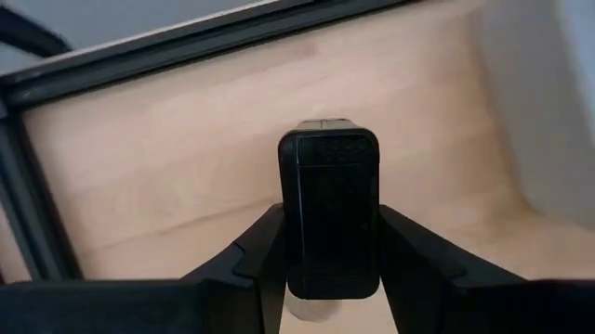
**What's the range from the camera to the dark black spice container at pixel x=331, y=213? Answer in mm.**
Roughly 95 mm.

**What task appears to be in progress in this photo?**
The gripper is holding a dark object above a surface, apparently to move or place it.

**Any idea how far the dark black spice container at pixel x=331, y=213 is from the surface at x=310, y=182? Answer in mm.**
12 mm or so.

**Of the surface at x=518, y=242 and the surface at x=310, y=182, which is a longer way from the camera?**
The surface at x=518, y=242 is the farther one.

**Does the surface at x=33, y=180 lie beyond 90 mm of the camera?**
yes

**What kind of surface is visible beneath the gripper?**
A light wood-toned surface

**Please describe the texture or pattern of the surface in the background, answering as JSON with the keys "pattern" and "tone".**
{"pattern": "faint wood grain", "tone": "light brown"}

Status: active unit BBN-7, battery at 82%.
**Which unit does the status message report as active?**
BBN-7

